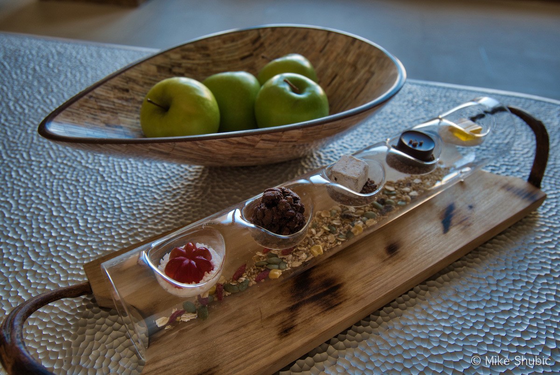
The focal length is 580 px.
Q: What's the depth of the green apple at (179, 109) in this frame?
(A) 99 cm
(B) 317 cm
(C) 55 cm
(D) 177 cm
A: C
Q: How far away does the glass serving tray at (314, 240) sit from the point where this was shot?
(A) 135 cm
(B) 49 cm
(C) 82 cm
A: B
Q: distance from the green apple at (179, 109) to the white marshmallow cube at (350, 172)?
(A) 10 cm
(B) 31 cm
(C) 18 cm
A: C
